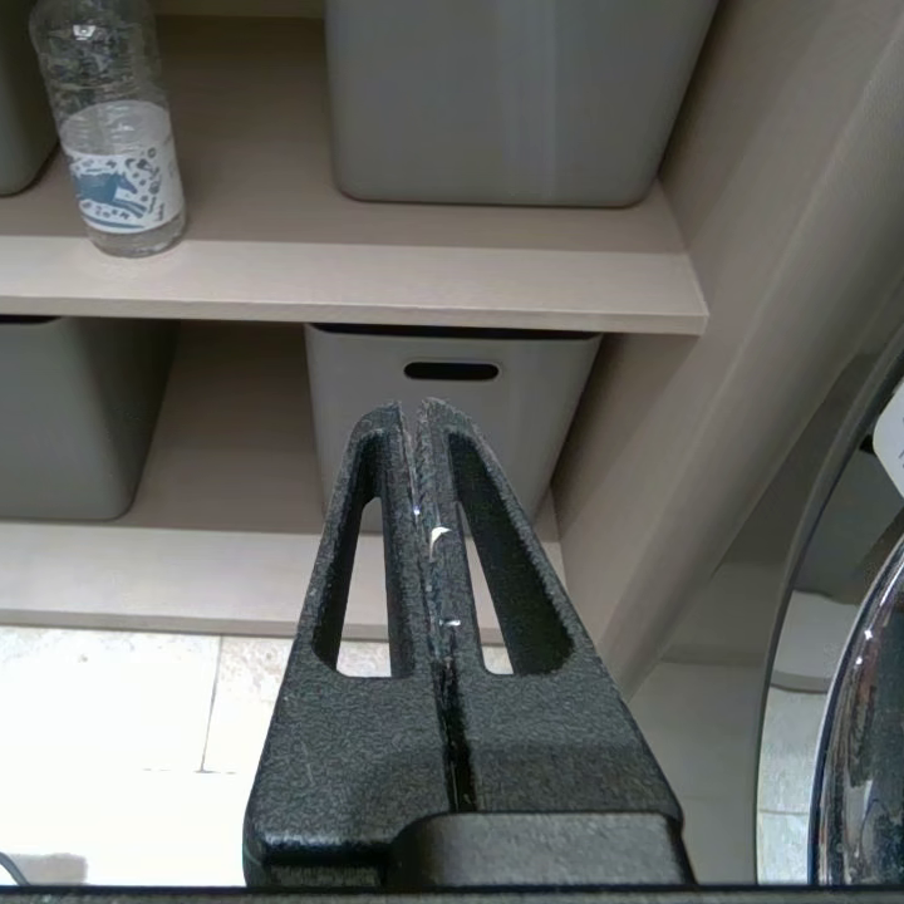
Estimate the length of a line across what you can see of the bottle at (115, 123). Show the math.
Actual span ≈ 6.7 cm
Edges: (60, 133), (168, 115)
Apparent span = √((168 - 60)² + (133 - 115)²) = 109 px
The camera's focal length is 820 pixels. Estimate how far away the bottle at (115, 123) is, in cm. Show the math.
Distance = focal length · actual span / apparent span = 820 · 6.7 / 109 = 50.4 cm
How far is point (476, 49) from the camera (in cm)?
51.0
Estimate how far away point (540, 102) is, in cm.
53.6
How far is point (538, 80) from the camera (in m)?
0.525
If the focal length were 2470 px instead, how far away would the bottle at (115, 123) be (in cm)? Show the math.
Distance = focal length · actual span / apparent span = 2470 · 6.7 / 109 = 151.8 cm
